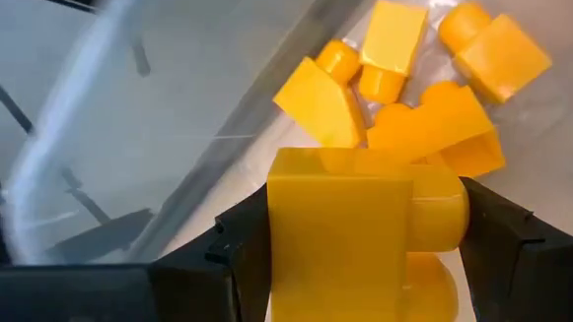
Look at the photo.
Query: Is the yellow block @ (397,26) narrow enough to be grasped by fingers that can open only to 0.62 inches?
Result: No.
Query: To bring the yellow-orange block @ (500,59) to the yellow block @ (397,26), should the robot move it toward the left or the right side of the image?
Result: Left.
